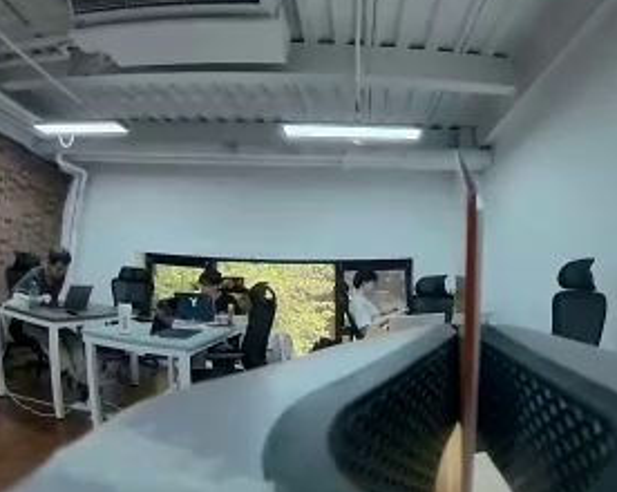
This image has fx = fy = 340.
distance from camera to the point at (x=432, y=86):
226.6cm
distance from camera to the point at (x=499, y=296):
312.1cm
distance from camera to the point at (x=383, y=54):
226.7cm
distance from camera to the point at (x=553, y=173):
188.9cm
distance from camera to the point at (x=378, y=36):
219.8cm
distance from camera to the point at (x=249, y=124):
401.1cm
